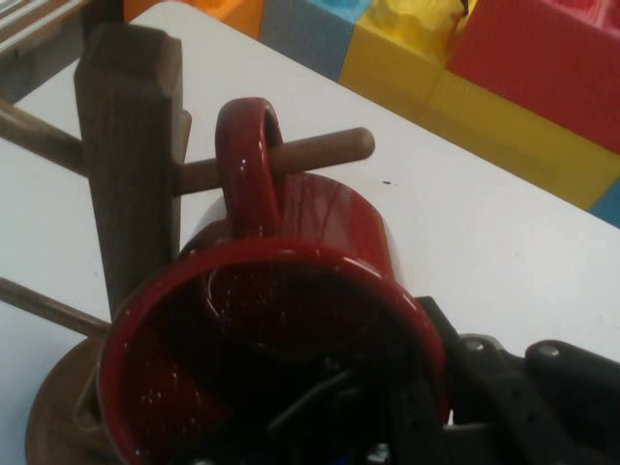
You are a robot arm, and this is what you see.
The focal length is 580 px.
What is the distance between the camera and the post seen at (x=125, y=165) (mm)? I'd say 152 mm.
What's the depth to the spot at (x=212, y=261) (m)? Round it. That's 0.13 m.
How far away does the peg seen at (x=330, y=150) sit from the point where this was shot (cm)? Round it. Roughly 16 cm.
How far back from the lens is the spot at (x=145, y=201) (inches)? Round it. It's about 6 in away.
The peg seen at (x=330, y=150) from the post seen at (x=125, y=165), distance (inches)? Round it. roughly 2 in
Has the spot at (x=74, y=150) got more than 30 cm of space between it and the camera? No
